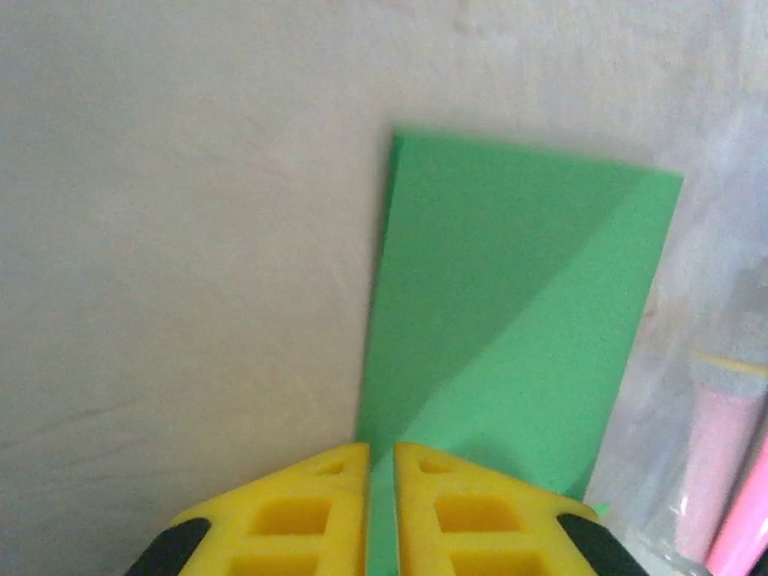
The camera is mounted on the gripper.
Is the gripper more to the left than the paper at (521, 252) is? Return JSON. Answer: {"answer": true}
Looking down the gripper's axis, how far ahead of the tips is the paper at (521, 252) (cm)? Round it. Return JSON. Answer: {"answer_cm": 2}
